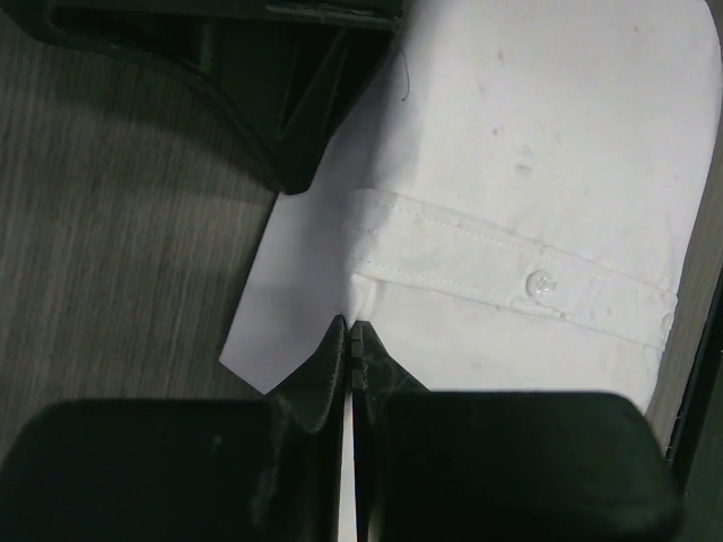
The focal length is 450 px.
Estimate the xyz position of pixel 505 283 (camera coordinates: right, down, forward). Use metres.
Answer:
(0.059, 0.004, 0.184)

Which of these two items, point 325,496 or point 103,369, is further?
point 103,369

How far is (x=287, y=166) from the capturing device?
0.163 meters

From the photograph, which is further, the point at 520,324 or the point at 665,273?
the point at 665,273

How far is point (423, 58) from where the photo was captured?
0.508ft

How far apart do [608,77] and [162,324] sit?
0.222 m

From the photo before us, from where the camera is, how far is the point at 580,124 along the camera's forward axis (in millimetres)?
188

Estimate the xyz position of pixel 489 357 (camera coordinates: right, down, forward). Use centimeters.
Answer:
(5.5, 3.6, 19.1)

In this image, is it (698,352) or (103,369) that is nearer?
(103,369)

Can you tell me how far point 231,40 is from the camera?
0.365 feet

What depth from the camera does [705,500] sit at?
0.327m

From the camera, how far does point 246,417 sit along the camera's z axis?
0.109 feet

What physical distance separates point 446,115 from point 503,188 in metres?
0.037

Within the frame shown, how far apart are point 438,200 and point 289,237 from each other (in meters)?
0.066

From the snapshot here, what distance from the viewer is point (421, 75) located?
0.507 feet

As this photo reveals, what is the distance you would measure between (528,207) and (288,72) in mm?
107

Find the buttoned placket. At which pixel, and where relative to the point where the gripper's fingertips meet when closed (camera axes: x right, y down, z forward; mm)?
[531,283], offset (76, -14, 41)

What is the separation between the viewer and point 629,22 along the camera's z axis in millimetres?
195
